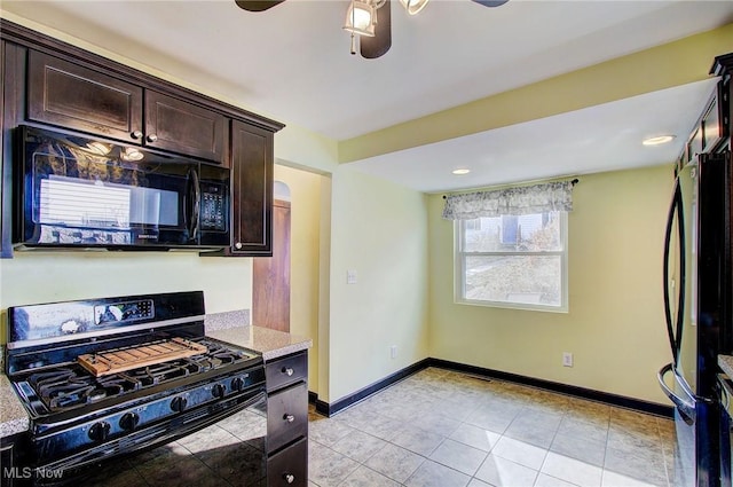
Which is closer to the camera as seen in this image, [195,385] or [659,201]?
[195,385]

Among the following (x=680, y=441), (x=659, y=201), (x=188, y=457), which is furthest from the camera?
(x=659, y=201)

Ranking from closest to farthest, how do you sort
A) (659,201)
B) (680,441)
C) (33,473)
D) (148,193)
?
(33,473) < (148,193) < (680,441) < (659,201)

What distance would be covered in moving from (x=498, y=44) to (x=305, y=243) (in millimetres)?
2333

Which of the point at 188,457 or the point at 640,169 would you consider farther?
the point at 640,169

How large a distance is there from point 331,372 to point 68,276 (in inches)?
77.7

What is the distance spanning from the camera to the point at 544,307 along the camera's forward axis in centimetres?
352

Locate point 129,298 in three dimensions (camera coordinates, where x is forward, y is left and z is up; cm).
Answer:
(176, 118, -27)

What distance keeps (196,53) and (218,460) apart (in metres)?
1.85

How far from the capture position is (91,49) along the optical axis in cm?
168

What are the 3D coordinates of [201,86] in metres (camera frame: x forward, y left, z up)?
(2.07, 0.97, 0.92)

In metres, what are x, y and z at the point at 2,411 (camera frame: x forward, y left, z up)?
(1.07, 1.10, -0.51)

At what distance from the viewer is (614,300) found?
3.15 m

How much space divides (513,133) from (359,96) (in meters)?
1.00

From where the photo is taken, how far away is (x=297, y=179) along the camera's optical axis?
347cm

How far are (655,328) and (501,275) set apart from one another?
135cm

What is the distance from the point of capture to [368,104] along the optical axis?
7.54 ft

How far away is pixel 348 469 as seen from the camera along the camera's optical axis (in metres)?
2.23

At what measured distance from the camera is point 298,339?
195cm

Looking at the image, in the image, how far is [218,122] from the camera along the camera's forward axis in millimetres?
1920

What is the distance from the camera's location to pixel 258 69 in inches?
73.9

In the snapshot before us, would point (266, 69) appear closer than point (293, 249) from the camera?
Yes

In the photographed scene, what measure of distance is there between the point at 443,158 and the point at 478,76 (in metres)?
0.88
